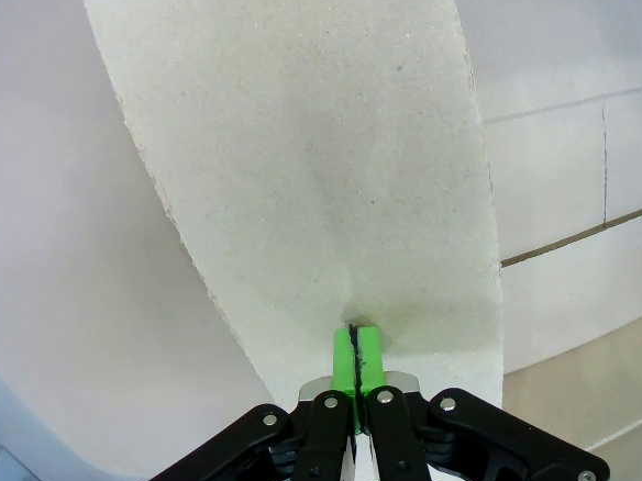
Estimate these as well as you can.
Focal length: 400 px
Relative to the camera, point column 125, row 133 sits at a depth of 21.3cm.
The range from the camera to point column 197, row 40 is 10.5cm.
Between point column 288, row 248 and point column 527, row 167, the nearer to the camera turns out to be point column 288, row 248.
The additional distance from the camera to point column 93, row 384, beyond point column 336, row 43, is 22.3cm.
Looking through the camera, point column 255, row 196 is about 12.9cm away.
